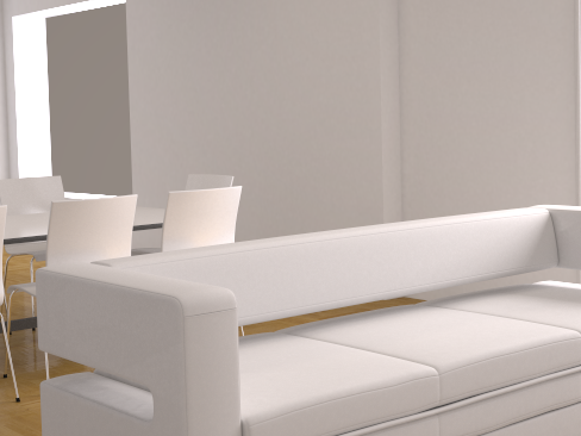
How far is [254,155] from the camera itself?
8.32 meters

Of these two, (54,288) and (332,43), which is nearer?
(54,288)

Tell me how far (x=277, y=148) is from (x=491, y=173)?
6.24 ft

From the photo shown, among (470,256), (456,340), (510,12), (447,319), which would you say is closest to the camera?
(456,340)

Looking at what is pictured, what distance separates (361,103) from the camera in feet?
24.2

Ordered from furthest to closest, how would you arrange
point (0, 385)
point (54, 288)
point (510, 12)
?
point (510, 12) → point (0, 385) → point (54, 288)

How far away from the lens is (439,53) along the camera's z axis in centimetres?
703

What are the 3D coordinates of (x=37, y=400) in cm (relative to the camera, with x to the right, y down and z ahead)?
(-118, 85, 492)

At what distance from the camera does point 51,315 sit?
3.16 m

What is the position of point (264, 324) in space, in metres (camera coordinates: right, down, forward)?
(-0.16, 0.66, 6.60)

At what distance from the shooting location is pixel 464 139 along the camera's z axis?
694cm

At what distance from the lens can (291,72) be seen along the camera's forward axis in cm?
790

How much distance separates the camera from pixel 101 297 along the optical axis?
2929mm

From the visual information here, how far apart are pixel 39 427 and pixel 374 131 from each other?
357 centimetres

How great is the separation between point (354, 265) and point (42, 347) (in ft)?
3.99

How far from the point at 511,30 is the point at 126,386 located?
423 cm

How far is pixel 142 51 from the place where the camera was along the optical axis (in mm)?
9414

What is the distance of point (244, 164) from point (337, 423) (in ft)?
18.2

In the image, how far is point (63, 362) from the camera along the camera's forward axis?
5.68m

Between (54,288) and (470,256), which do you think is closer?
(54,288)

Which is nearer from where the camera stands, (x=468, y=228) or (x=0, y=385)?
(x=468, y=228)

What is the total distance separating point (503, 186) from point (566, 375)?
3136 millimetres

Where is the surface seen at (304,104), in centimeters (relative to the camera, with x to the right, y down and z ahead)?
(10, -85, 782)
